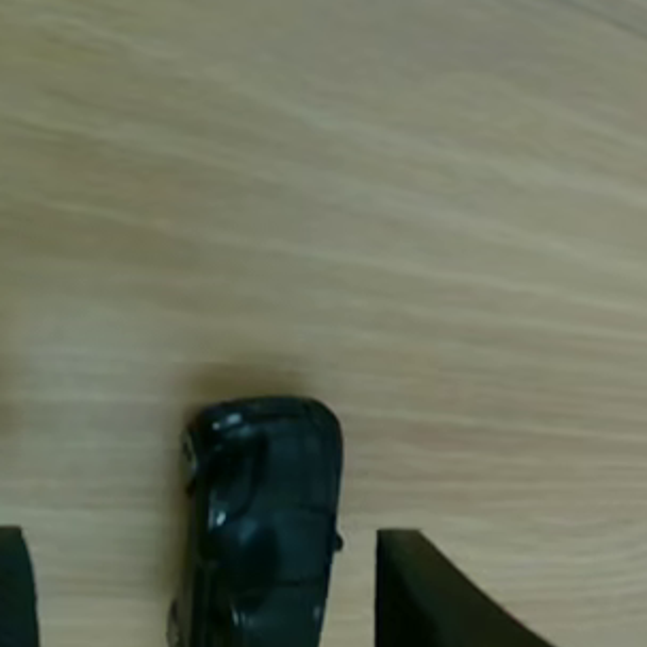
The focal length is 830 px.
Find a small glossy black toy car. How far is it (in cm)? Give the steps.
Location: (262, 458)
Opposite edges: (187, 558), (329, 570)
Size in pixels = sqrt((329 - 187)**2 + (570 - 558)**2) = 143 px
Physical size ~ 2.6 cm
Depth = focal length * physical size / size in pixels = 830 * 2.6 / 143 = 15.1 cm
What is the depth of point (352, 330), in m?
0.156
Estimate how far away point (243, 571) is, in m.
0.144
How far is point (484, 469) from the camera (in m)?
0.182
